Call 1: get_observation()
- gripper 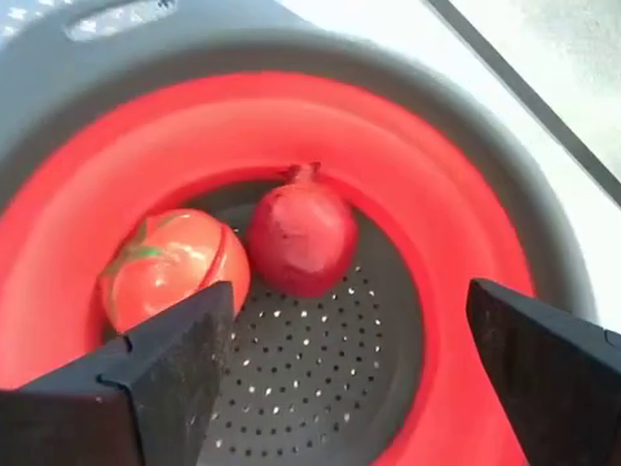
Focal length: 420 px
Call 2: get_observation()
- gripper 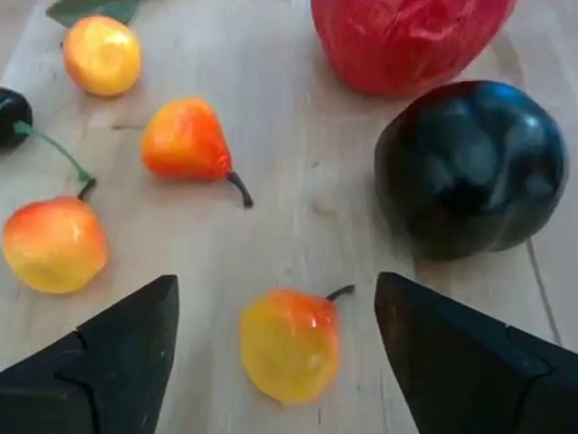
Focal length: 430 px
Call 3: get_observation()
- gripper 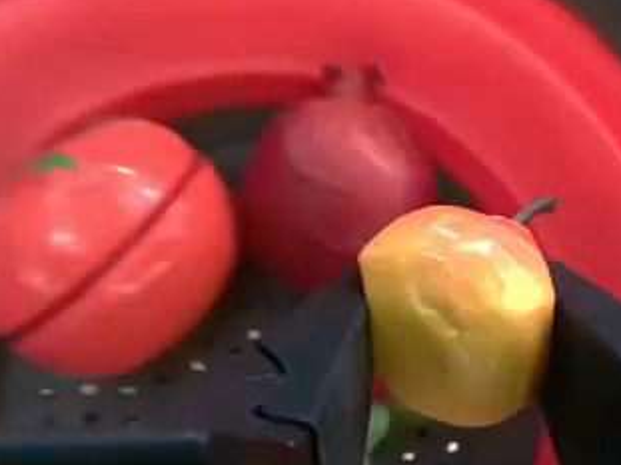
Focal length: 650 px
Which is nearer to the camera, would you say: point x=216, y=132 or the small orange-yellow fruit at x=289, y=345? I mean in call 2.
The small orange-yellow fruit at x=289, y=345
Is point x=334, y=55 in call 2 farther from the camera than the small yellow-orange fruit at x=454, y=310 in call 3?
Yep
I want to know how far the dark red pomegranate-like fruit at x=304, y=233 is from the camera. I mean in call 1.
16.2 centimetres
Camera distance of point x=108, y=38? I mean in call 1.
13.2 centimetres
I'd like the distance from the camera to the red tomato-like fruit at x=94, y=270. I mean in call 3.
13.1 centimetres
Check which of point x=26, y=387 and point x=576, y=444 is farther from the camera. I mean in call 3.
Point x=26, y=387
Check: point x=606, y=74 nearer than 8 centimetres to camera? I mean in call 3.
Nope
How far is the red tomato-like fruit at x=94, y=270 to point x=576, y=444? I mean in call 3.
9.2 centimetres
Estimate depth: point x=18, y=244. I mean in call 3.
13.0 centimetres
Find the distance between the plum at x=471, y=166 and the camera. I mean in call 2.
13.0 centimetres
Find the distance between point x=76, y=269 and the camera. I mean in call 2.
12.8 centimetres
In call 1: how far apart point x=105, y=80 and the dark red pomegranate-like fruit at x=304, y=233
8.4 centimetres
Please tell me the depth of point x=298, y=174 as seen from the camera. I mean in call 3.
14.0 centimetres
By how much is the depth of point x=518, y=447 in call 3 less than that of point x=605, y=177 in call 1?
122.2 centimetres
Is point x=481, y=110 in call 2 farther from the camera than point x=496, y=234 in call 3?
Yep
